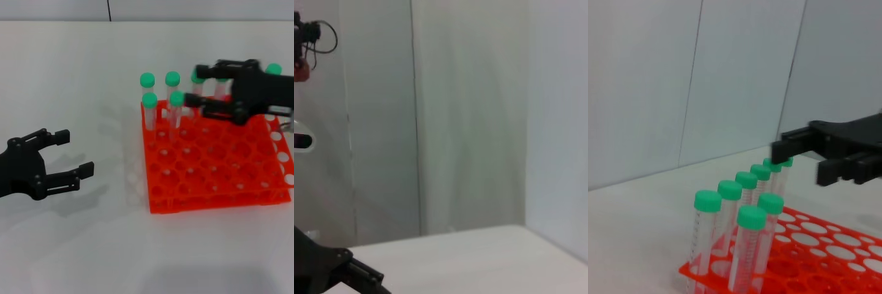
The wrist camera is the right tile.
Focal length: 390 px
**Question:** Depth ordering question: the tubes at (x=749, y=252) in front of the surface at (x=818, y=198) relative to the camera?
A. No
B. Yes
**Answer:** B.

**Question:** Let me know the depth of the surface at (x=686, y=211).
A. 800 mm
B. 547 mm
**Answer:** B.

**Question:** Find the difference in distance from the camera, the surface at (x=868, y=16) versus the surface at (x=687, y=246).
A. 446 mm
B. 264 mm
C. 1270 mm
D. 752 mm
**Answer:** A.

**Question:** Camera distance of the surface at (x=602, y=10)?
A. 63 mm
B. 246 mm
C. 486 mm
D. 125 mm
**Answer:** C.

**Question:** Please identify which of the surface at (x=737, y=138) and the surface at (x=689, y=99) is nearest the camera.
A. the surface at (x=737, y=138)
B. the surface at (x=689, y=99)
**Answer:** B.

